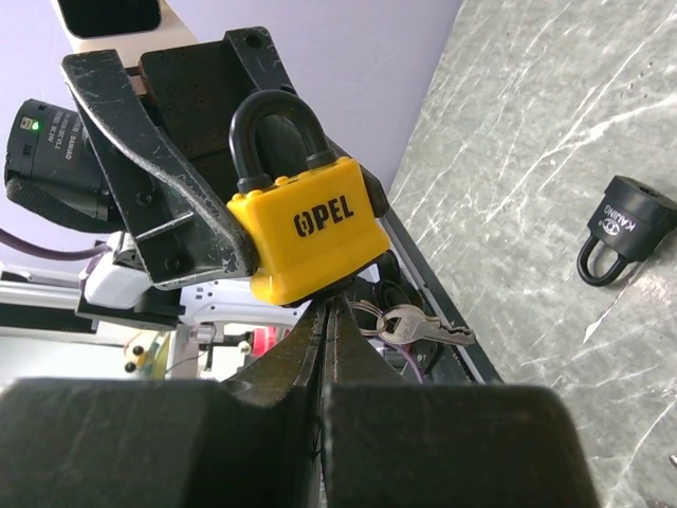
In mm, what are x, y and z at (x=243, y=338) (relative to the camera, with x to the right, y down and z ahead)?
(-381, 321, 1546)

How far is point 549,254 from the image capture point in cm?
41.6

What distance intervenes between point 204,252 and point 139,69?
0.10 m

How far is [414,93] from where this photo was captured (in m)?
0.76

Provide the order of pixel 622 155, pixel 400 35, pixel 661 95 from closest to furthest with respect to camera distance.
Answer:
pixel 661 95
pixel 622 155
pixel 400 35

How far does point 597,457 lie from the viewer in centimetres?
33.6

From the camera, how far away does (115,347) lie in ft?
10.14

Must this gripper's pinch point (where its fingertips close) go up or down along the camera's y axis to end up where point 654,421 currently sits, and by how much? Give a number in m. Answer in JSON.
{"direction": "down", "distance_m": 0.106}

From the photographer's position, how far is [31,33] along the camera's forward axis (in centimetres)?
58.9

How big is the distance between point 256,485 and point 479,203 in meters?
0.53

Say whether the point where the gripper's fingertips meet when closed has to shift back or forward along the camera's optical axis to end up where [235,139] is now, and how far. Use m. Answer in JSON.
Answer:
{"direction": "back", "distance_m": 0.023}

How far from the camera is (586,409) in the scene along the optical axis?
1.156ft

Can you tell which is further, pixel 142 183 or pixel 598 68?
pixel 598 68

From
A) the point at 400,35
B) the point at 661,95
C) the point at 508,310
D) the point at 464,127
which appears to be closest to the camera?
the point at 661,95

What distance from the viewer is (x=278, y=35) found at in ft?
2.21

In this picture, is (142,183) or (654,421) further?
(654,421)

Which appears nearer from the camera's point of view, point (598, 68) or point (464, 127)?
point (598, 68)

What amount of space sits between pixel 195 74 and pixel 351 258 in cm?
12.6

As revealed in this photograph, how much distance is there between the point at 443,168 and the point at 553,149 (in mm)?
218

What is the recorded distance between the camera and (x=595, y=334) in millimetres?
355

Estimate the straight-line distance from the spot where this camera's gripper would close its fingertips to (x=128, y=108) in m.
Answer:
0.11

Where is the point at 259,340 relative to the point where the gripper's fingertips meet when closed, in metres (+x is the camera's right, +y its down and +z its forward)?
(-0.312, 0.306, 1.377)

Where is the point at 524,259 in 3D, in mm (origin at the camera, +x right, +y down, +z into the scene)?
(192, 9, 449)

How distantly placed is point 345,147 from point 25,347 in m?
3.14

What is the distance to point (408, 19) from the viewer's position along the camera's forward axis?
695 millimetres

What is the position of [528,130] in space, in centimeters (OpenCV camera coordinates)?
(20.8, -13.8, 47.2)

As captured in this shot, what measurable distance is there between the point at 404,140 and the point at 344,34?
0.22 metres
